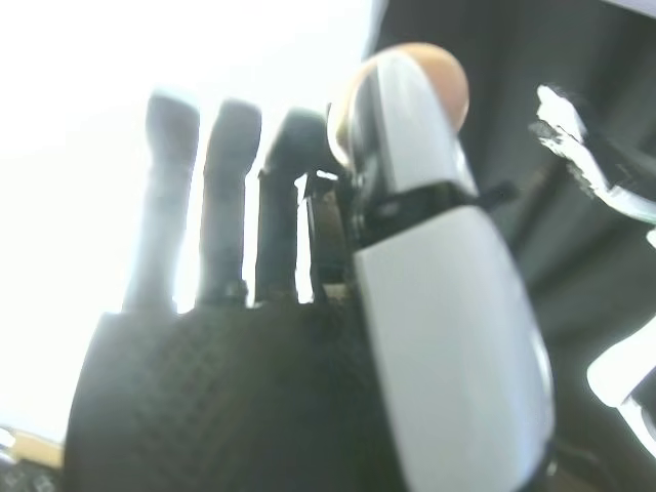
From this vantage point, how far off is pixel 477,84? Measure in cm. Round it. 65
